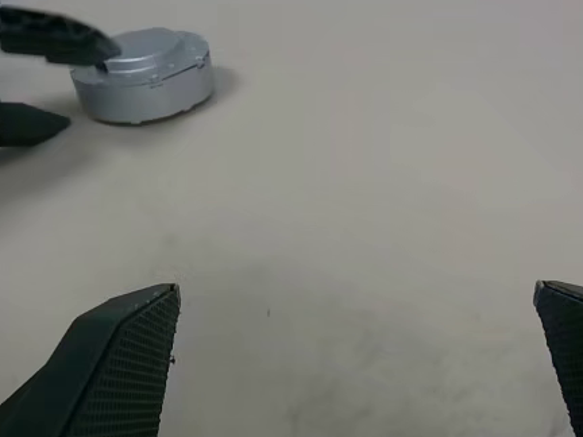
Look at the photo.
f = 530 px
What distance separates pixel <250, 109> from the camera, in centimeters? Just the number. 32.7
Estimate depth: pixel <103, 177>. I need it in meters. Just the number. 0.283
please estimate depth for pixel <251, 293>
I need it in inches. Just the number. 8.1
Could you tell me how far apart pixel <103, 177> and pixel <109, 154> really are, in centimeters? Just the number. 2.3
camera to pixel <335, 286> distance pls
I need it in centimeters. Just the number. 20.5
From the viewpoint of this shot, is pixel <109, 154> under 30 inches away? Yes.
